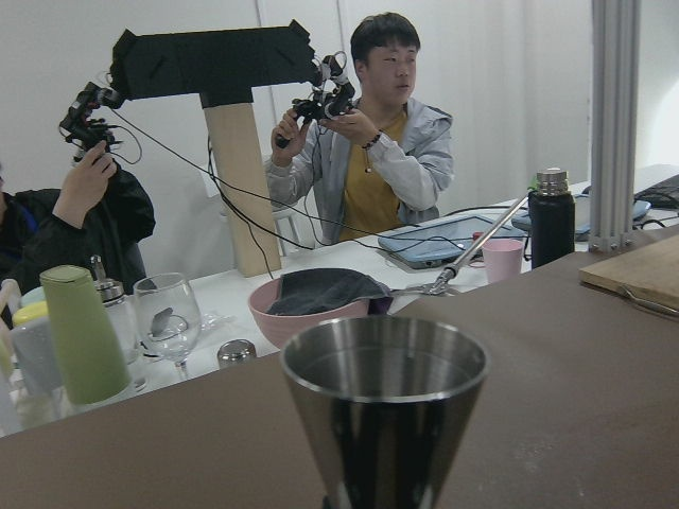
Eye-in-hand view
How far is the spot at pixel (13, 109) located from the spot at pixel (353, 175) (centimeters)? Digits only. 145.5
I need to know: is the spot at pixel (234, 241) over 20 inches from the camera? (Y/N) Y.
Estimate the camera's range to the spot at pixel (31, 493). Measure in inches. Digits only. 15.7
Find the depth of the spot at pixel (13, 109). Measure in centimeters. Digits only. 196.9
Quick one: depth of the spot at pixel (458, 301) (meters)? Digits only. 0.652
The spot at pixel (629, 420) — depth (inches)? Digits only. 15.8
